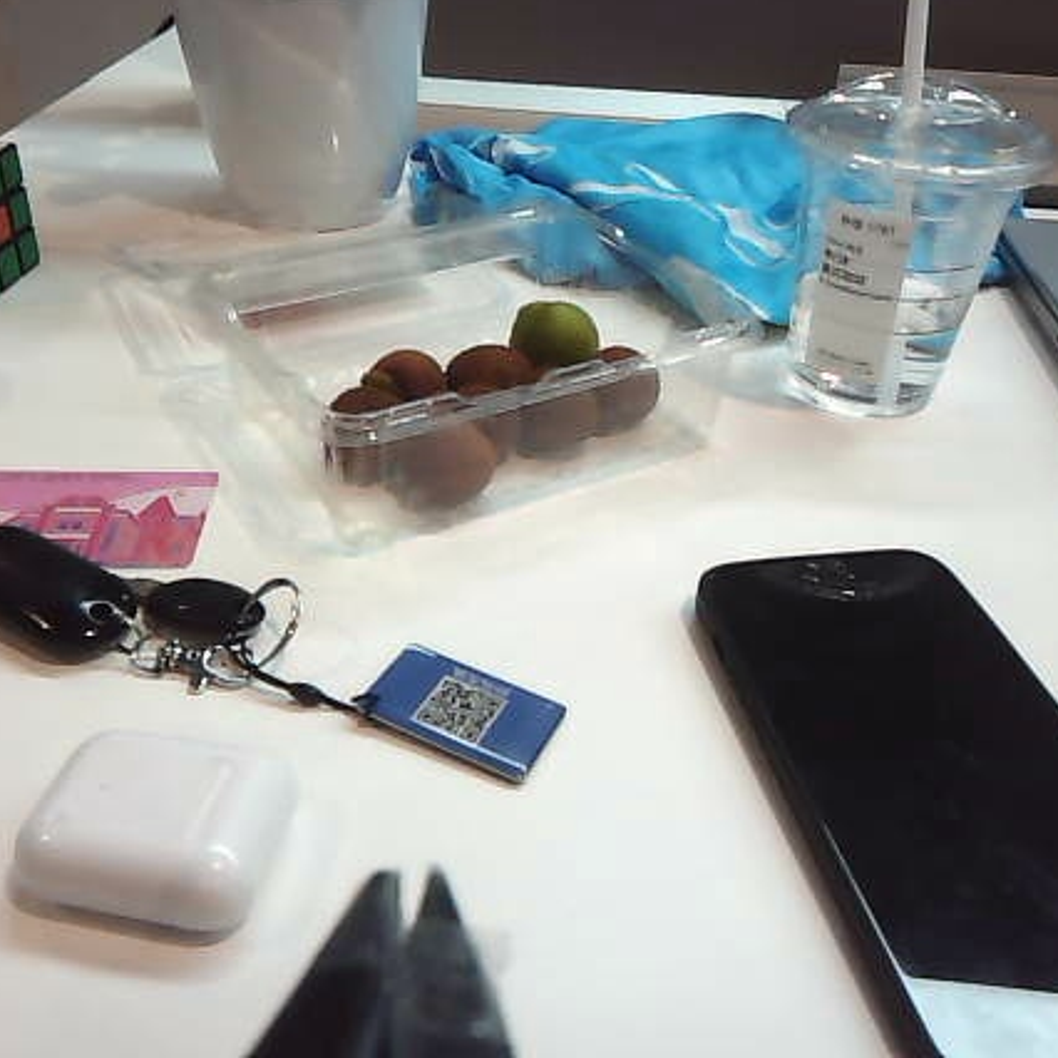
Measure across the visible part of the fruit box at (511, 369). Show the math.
Real size ≈ 21.2 cm
Edges: (175, 409), (742, 343)
Apparent size = √((742 - 175)² + (409 - 343)²) = 571 px
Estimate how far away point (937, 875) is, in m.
0.253
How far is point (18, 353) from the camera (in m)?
0.460
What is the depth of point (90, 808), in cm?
24.5
